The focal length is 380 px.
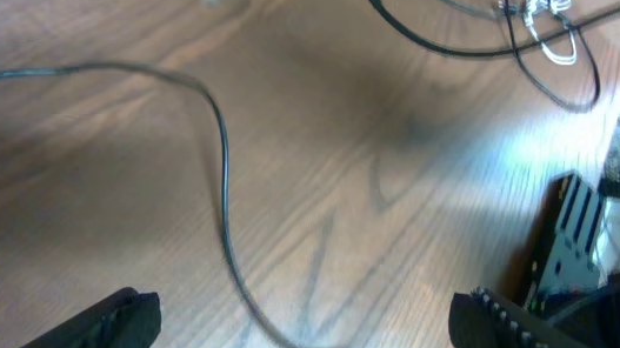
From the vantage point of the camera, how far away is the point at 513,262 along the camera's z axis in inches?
16.23

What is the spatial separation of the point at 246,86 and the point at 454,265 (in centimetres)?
26.8

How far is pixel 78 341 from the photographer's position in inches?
2.67

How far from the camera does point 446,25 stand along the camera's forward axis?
50.0 centimetres

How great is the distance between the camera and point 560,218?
43.5cm

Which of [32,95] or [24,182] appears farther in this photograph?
[32,95]

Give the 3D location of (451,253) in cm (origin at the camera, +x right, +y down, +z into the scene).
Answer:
(14.2, 8.0, 38.4)

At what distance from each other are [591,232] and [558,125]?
0.523ft

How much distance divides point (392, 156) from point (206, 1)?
23.9 cm

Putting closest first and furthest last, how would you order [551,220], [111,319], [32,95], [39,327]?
[111,319]
[39,327]
[32,95]
[551,220]

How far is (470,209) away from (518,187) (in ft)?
0.293

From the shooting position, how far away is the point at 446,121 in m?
0.442

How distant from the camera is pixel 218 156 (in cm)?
32.1

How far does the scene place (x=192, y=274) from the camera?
0.931ft

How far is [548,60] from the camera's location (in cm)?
56.9

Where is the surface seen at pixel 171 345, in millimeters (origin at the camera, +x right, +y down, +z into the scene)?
(-97, 119, 263)

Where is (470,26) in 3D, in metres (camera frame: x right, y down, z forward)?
(0.218, -0.201, 0.520)

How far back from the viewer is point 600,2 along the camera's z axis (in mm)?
634

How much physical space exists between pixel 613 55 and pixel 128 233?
0.789m

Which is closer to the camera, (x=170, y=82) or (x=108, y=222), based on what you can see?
(x=108, y=222)

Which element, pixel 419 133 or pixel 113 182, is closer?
pixel 113 182

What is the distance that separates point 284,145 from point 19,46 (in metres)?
0.220

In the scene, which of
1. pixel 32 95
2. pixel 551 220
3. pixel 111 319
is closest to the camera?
pixel 111 319
